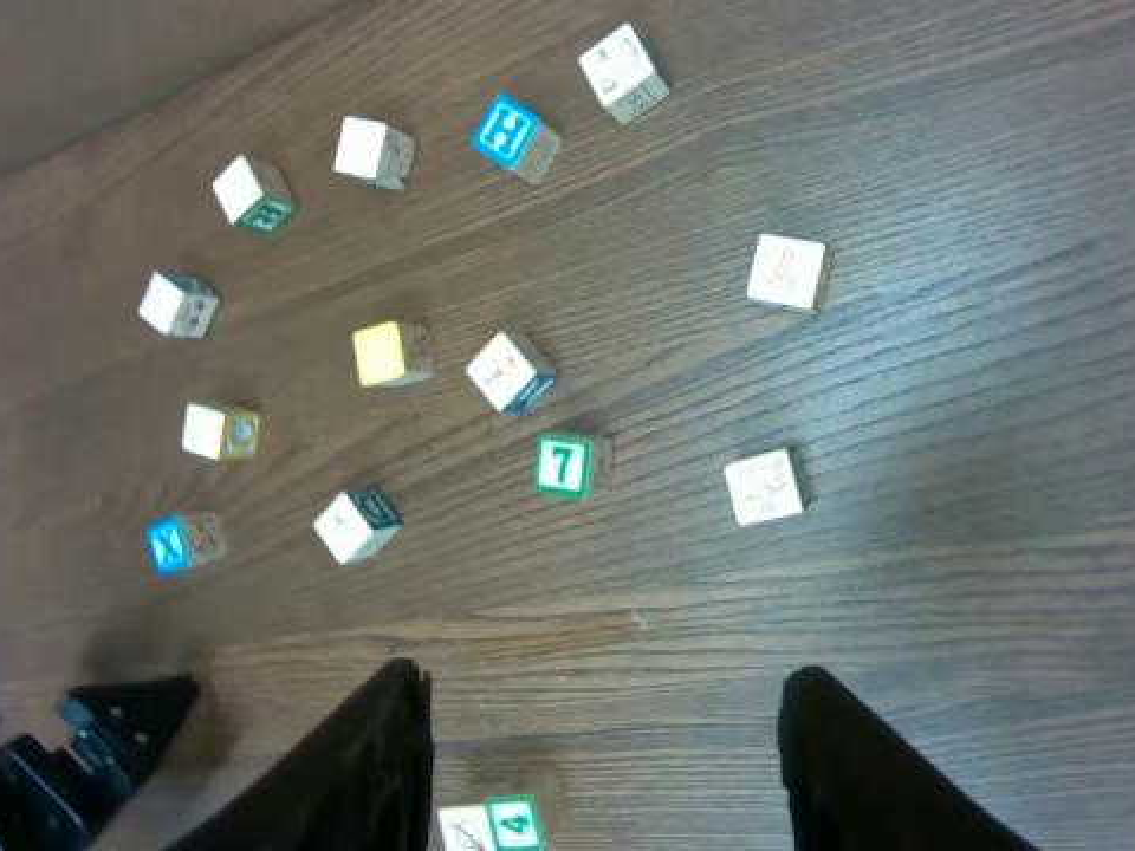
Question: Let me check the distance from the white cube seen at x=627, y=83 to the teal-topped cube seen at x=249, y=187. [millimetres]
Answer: Approximately 242 mm

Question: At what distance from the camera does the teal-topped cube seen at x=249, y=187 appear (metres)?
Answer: Approximately 0.455 m

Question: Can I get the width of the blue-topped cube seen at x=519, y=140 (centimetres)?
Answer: Approximately 3.9 cm

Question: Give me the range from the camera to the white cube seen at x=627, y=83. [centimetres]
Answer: Approximately 37.2 cm

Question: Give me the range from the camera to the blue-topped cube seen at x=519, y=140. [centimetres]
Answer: Approximately 39.1 cm

